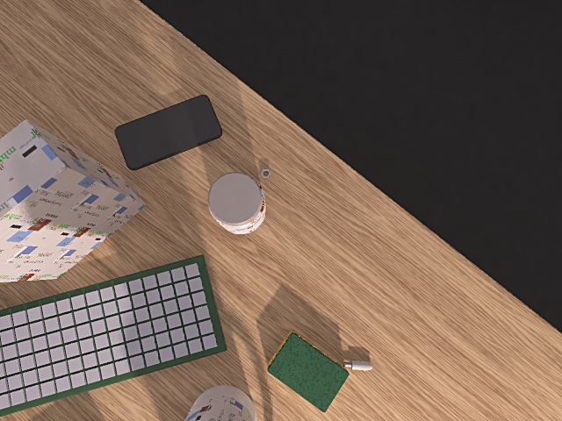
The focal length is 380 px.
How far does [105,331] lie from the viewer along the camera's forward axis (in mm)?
489

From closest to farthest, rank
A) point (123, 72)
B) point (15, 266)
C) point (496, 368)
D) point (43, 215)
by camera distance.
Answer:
point (43, 215) → point (15, 266) → point (496, 368) → point (123, 72)

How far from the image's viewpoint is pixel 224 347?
0.490m

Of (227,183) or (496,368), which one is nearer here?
(227,183)

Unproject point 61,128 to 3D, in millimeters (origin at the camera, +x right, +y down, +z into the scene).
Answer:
(-315, -118, 541)

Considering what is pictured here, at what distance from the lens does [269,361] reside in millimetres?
502

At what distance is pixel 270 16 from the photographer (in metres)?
1.557

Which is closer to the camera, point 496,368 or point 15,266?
point 15,266

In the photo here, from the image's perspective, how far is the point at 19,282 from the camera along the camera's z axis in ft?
1.668

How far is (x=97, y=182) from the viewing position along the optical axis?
0.381m

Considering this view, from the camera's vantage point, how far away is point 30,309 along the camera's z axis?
0.487m

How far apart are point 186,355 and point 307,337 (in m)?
0.161

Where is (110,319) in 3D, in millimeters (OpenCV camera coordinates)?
(-222, 142, 488)

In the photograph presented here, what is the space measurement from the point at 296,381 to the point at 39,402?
12.78 inches

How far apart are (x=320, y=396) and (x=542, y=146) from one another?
1.518 m

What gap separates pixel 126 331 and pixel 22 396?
0.147 m

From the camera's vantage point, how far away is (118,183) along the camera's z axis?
46.7 cm

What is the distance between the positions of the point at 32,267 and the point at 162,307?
15.5 centimetres

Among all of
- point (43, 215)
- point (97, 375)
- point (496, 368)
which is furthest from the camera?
point (496, 368)

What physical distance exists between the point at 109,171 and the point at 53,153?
15.8cm

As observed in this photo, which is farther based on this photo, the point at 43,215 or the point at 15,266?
the point at 15,266

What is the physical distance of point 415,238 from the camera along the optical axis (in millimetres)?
531

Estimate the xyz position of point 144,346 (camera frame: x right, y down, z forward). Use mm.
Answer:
(-176, 175, 485)
